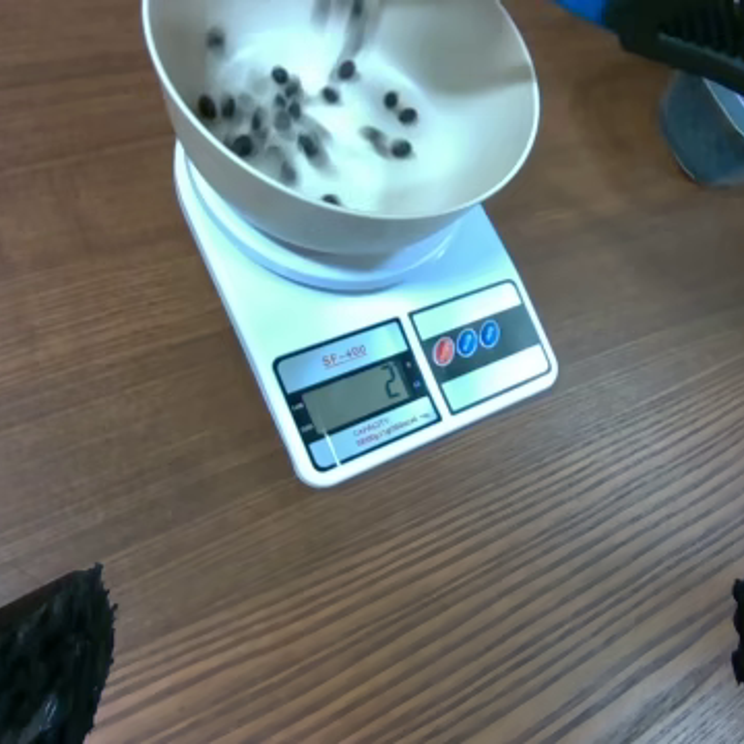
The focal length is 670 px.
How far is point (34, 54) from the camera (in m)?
0.334
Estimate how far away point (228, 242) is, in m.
0.311
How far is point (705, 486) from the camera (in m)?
0.395
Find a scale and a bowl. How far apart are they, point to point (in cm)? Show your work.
Scale: at (397, 348), depth: about 32.8 cm
Bowl: at (443, 54), depth: about 34.2 cm
Gap across the image: about 15.3 cm
Depth gap = 34.2 - 32.8 = 1.4 cm
Total distance = sqrt(gap across the image^2 + depth gap^2) = sqrt(15.3^2 + 1.4^2) = 15.4 cm
